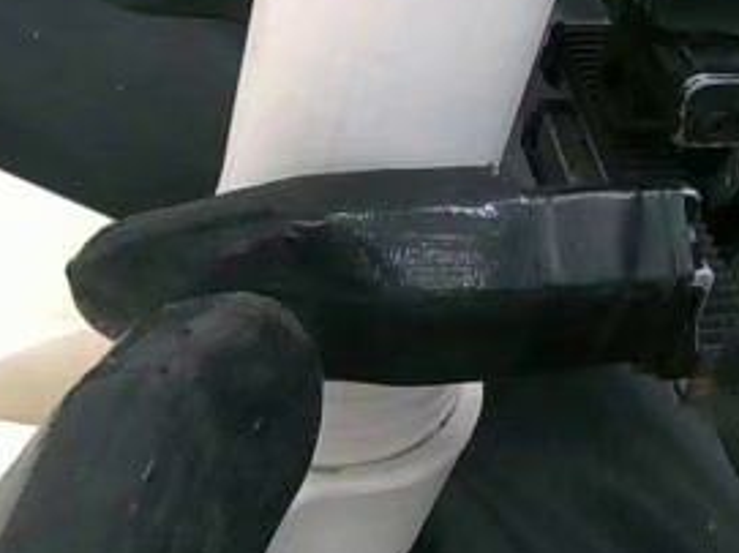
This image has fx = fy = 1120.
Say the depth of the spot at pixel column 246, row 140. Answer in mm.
137
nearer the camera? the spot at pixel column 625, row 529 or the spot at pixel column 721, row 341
spot at pixel column 721, row 341
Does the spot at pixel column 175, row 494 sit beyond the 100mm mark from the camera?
no
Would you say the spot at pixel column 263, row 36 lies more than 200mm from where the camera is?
no
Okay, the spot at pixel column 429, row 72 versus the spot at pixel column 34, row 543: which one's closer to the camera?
spot at pixel column 34, row 543
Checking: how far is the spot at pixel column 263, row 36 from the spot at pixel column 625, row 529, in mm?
125
